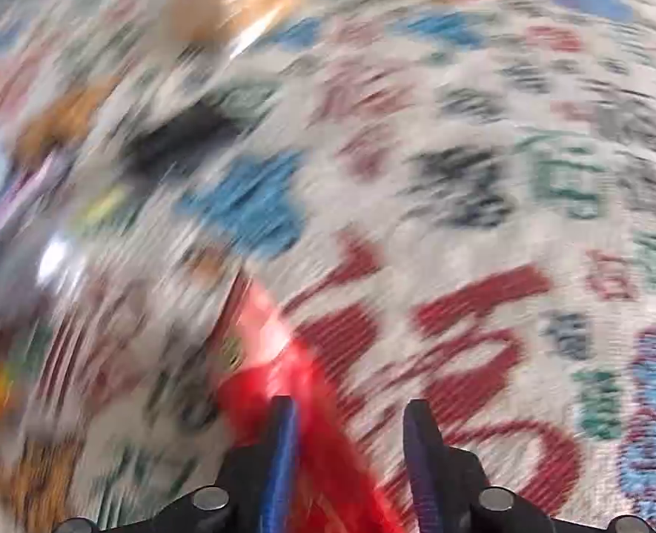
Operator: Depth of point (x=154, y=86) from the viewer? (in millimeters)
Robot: Approx. 249 mm
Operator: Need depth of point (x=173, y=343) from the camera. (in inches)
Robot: Approx. 6.2 in
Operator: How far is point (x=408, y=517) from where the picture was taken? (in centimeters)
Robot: Approx. 11.8 cm
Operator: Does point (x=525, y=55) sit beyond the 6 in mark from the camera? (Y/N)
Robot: Y
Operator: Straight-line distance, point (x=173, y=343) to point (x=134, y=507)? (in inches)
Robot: Approx. 2.4 in
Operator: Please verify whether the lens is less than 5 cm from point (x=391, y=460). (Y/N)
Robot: N
